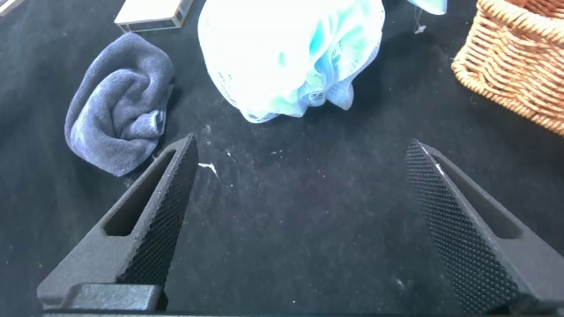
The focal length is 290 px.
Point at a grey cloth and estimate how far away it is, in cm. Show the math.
Pixel: (115, 122)
Edge pixels: (93, 164), (153, 45)
Span in pixels = √((153 - 93)² + (164 - 45)²) = 133 px
True span ≈ 12.6 cm
Depth = focal length · true span / span in pixels = 290 · 12.6 / 133 = 27.5 cm
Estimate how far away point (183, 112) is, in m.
0.289
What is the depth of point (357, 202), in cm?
20.1
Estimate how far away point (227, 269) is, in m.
0.209
